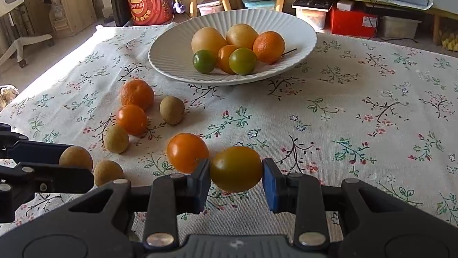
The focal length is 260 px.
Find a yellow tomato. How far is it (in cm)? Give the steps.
Location: (236, 168)
Edges: (232, 146), (239, 192)
Span in the image = sqrt((239 - 232)^2 + (192 - 146)^2) = 47 px
Real span: about 2.6 cm
Depth = focal length * real span / span in the image = 260 * 2.6 / 47 = 14.4 cm
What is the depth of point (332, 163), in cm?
19.3
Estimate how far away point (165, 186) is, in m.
0.09
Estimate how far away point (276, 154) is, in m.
0.20
